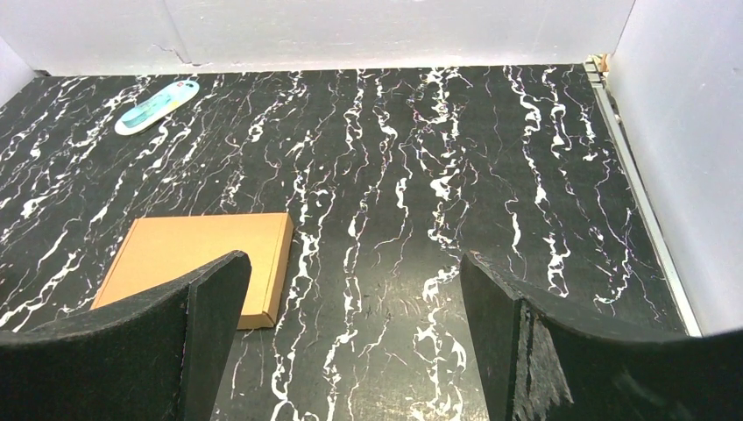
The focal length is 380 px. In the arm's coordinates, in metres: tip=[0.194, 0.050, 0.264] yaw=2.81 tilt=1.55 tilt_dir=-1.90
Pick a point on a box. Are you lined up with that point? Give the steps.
Box: pixel (168, 245)
Going straight down, the gripper lands at: (396, 406)
Offset right in the image ≈ -0.259 m
Offset up in the image ≈ 0.176 m
Image right, in the arm's axes = (cos(yaw), sin(yaw)) = (cos(2.81), sin(2.81)) = (-0.946, 0.326)
Image up, in the arm's axes = (-sin(yaw), cos(yaw)) = (-0.326, -0.946)
Move = offset right · image right + offset up · image up = -0.259 · (-0.946, 0.326) + 0.176 · (-0.326, -0.946) = (0.188, -0.251) m
Goal = tip + move = (0.194, 0.050) + (0.188, -0.251) = (0.382, -0.201) m
Distance to move = √(0.188² + (-0.251)²) = 0.314 m
Lined up (within 0.02 m)? 0.314 ≥ 0.02, so no
